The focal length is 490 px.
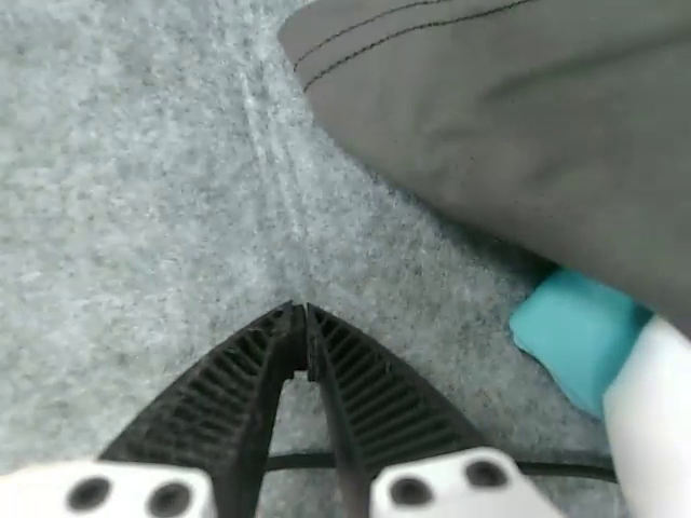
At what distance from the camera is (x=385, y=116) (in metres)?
0.15

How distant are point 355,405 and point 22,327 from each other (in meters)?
0.10

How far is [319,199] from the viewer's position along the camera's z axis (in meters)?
0.15

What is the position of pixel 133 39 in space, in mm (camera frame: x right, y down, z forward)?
(-58, -60, 138)

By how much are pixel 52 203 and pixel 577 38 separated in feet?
0.53

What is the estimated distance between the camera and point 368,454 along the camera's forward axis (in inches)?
3.43

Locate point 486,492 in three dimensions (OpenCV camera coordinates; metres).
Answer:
(0.023, 0.037, 0.075)

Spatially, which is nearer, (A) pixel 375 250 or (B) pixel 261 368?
(B) pixel 261 368

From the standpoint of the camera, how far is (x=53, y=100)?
13.5cm

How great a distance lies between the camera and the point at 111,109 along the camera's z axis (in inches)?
5.40

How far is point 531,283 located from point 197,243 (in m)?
0.11

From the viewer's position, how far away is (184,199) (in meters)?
0.14

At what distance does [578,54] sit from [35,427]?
0.644ft

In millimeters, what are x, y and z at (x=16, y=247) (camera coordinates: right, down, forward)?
(-92, -1, 140)

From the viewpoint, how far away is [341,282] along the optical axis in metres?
0.16

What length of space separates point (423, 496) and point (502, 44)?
0.13 meters

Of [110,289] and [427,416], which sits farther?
[110,289]

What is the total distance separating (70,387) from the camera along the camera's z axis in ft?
0.47

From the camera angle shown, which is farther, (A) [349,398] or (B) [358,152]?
(B) [358,152]

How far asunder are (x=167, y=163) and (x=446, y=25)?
0.09 m

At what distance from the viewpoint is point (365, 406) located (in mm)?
98
